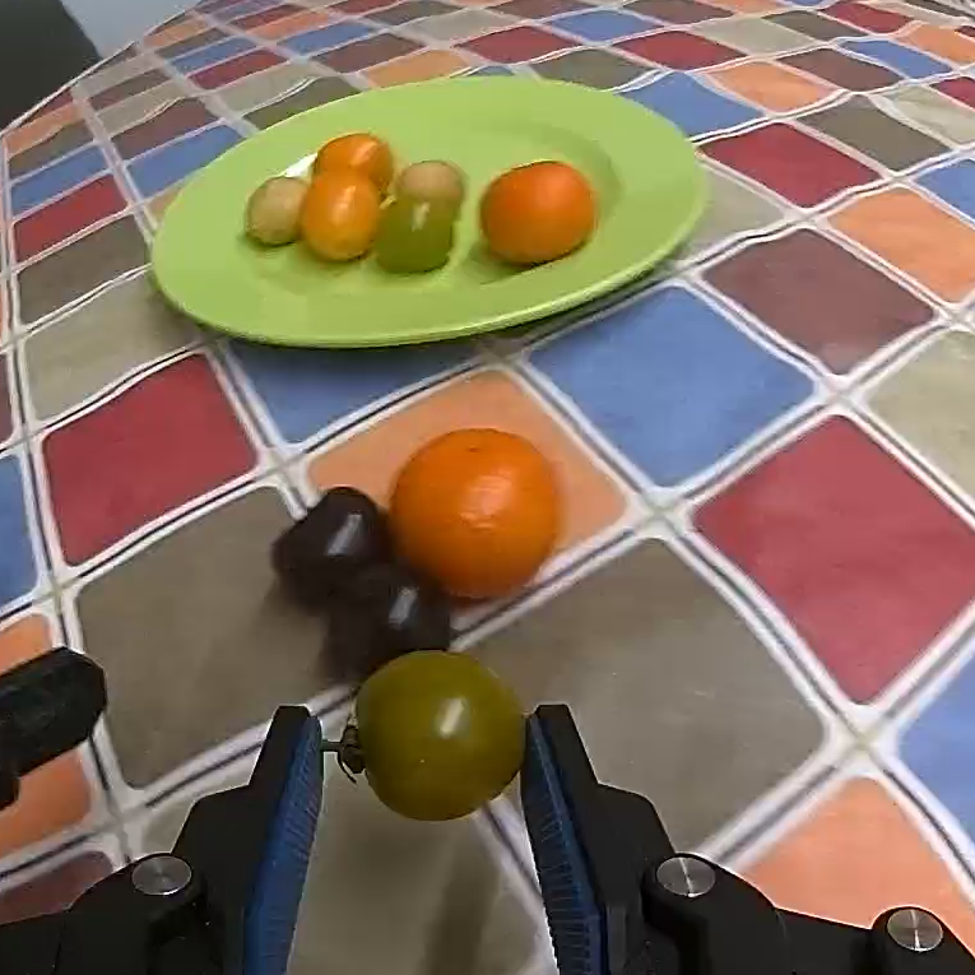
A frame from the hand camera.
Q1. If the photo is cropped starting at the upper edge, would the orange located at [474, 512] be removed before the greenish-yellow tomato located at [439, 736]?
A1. yes

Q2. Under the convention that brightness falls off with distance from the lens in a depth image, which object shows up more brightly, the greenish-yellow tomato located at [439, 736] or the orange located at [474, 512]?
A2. the greenish-yellow tomato

